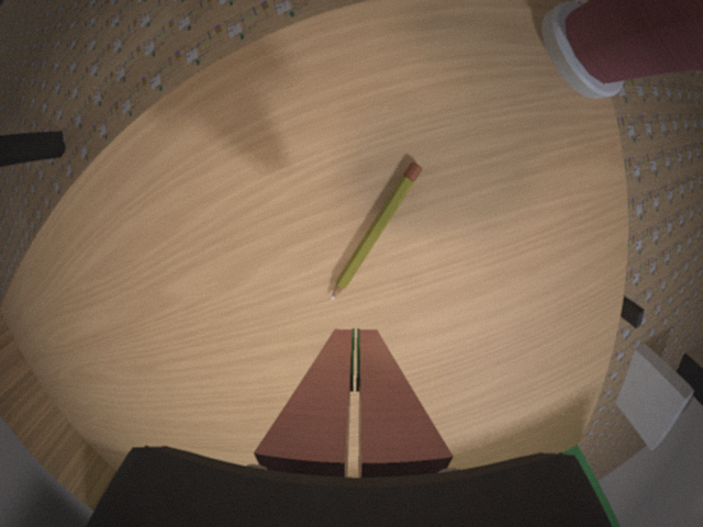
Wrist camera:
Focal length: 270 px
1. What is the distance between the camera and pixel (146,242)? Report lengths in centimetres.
~20.3 centimetres
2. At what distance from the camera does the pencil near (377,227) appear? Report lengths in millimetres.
~183 millimetres
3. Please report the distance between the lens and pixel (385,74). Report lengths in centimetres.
~15.5 centimetres
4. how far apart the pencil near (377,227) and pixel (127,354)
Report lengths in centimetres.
~34.0 centimetres
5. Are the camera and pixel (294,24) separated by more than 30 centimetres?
No
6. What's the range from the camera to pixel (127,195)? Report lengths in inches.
~7.4 inches
